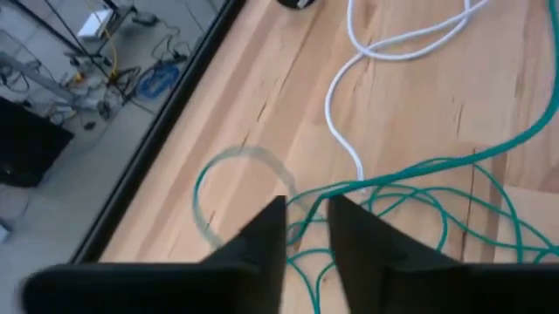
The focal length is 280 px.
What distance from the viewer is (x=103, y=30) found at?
221.7cm

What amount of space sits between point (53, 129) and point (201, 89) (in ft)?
7.026

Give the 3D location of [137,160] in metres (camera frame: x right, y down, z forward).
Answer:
(-0.178, 0.002, 0.349)

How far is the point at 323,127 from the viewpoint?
11.13 inches

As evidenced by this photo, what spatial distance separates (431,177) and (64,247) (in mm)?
1926

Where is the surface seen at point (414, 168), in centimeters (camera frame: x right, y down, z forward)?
(10.8, 0.7, 22.9)

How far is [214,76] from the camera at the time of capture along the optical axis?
39.5 cm

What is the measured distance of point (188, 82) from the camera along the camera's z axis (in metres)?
0.392

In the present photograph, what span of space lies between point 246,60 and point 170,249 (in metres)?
0.253

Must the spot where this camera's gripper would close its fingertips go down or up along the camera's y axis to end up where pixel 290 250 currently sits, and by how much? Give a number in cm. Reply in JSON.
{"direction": "down", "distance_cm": 5.8}

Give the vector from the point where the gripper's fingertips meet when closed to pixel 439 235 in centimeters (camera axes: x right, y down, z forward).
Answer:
(10.3, 3.5, 9.2)

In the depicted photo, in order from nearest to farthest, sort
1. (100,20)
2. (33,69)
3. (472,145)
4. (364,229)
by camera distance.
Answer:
(364,229) → (472,145) → (33,69) → (100,20)

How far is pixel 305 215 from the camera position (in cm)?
24.8

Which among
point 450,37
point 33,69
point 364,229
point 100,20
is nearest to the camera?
point 364,229

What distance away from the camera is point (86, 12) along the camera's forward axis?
2557 millimetres

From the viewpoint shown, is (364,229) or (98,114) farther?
(98,114)

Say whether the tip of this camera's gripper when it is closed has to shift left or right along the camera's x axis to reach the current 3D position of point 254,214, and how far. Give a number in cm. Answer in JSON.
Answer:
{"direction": "left", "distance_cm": 3.6}

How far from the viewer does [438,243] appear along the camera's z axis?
19.9 centimetres

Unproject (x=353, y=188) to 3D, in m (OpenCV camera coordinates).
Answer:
(0.061, 0.025, 0.240)

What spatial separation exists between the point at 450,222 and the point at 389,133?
0.090m

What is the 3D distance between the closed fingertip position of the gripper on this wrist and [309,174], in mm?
156

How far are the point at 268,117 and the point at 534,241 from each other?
24.6 centimetres

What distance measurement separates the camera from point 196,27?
200.2cm

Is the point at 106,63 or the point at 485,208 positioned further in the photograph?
the point at 106,63

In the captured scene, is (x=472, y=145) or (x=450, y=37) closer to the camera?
(x=472, y=145)

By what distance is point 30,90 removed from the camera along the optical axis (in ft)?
6.678

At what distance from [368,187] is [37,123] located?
2.368m
